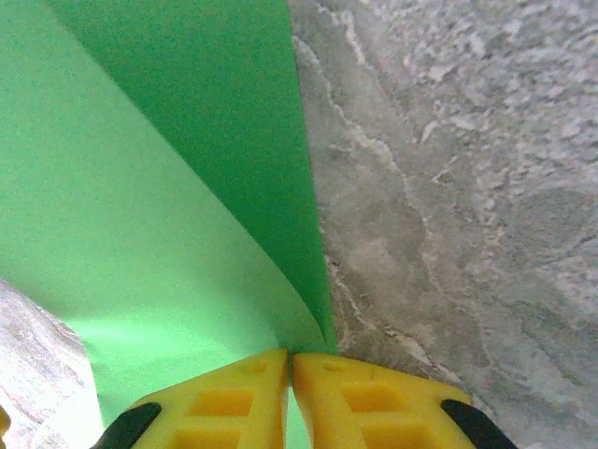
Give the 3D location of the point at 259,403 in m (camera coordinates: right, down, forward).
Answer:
(-0.007, 0.031, 0.064)

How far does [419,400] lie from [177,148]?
6.9 cm

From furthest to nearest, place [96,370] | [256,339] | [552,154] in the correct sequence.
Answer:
1. [96,370]
2. [256,339]
3. [552,154]

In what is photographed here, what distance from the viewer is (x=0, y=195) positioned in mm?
112

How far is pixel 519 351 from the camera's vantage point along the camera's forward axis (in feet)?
0.214

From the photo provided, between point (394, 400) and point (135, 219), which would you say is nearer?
point (394, 400)

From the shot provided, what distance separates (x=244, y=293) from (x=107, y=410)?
0.357 ft

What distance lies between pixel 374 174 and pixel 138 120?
0.054 m

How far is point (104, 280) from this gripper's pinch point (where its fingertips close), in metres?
0.067

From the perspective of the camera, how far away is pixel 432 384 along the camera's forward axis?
69mm

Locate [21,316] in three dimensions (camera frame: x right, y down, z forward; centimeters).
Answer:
(-11.6, 3.8, 15.0)

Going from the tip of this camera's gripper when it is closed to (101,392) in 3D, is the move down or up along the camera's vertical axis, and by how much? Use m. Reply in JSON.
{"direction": "down", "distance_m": 0.032}

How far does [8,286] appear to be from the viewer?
0.144m

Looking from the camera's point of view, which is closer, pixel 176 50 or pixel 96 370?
pixel 176 50

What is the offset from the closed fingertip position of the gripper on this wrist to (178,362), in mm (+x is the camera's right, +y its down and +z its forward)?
(-39, 8, 21)

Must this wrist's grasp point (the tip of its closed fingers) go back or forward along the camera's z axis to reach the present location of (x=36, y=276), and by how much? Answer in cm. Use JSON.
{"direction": "forward", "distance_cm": 3.5}

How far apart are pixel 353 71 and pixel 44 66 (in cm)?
7.5

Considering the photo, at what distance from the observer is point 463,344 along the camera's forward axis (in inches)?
2.74

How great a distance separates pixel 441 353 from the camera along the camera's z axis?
0.072m

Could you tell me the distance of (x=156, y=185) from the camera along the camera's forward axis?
0.284 ft

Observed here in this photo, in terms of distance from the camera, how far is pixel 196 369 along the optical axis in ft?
0.366

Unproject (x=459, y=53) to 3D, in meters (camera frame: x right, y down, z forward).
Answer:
(0.023, -0.024, 0.051)

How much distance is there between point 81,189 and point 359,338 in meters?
0.082

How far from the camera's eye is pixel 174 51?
7.1cm

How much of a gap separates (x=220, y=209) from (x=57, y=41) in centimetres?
5.2

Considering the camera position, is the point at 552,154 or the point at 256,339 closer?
the point at 552,154

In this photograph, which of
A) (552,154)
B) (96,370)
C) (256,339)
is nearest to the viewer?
(552,154)
